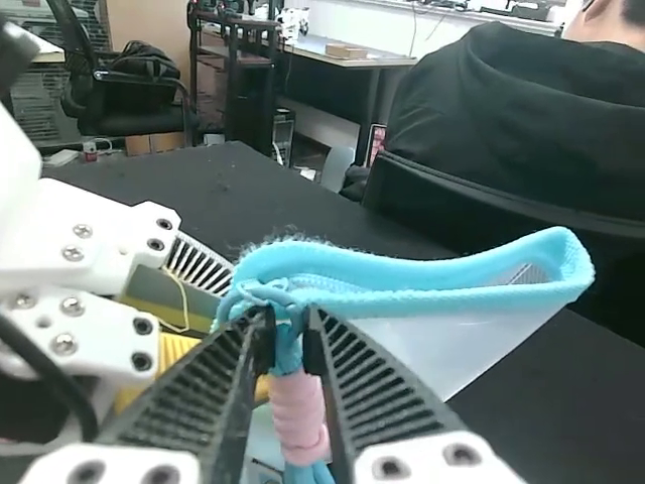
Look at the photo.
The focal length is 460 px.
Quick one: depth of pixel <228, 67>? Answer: 89.1in.
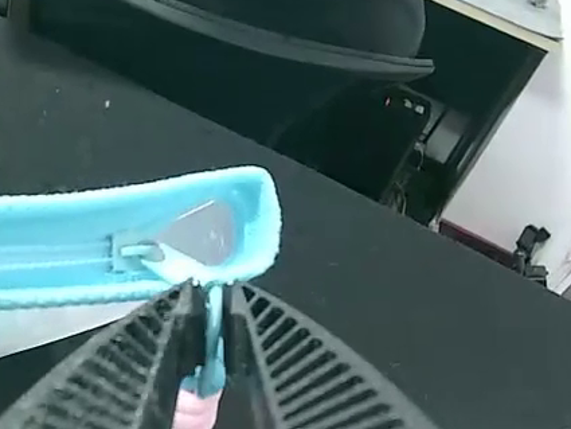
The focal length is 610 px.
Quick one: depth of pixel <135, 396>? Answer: 3.8in.
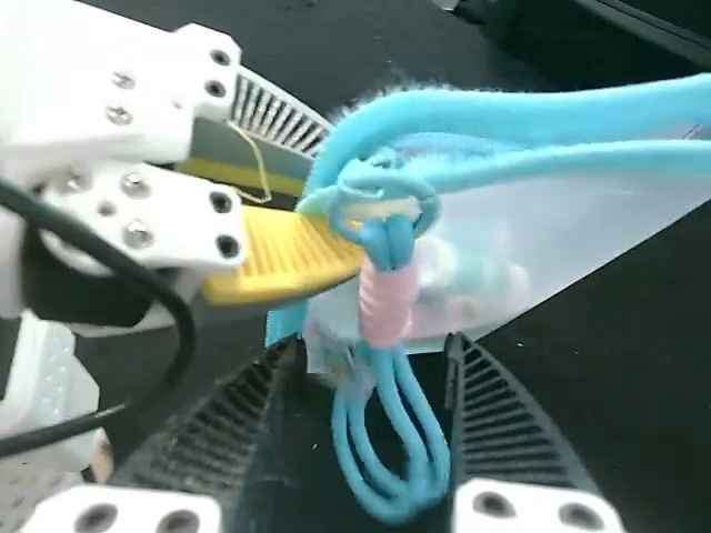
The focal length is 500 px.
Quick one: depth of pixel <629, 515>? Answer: 10.3in.
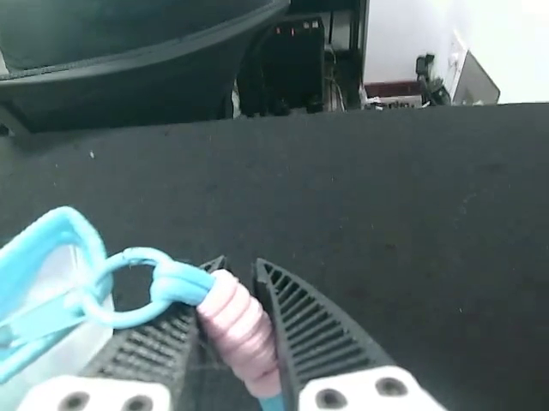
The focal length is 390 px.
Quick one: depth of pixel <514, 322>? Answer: 9.6in.
